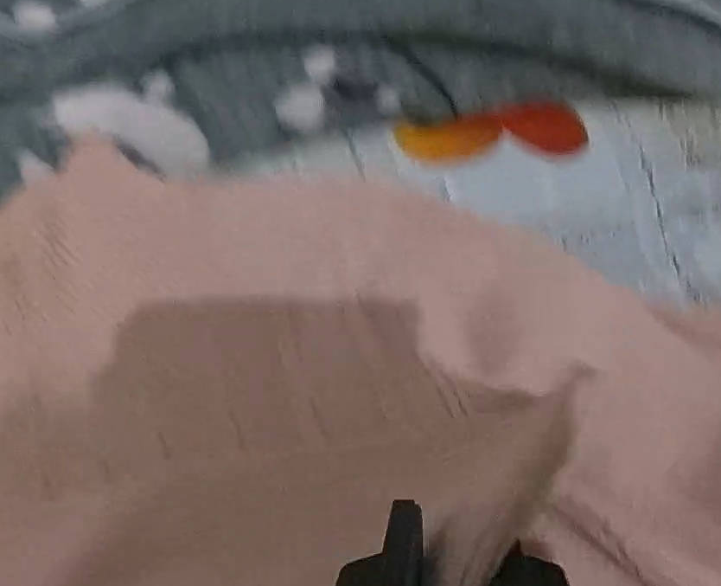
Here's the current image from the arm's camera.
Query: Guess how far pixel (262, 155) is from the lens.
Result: Roughly 23.6 centimeters.
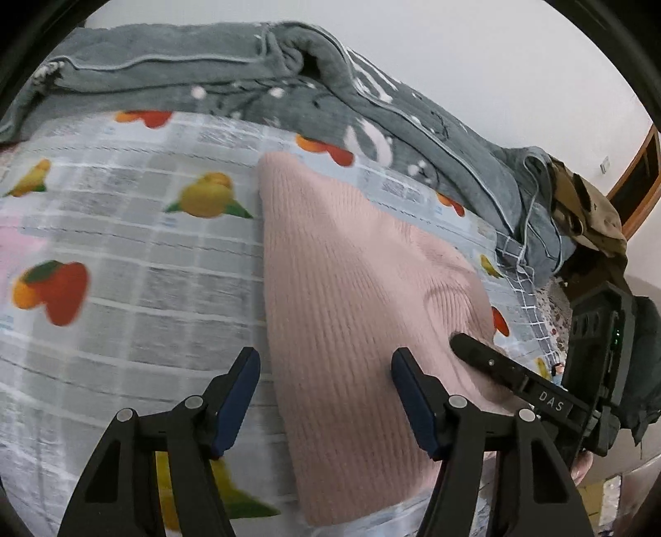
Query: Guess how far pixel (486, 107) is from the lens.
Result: Roughly 54.9 centimeters.
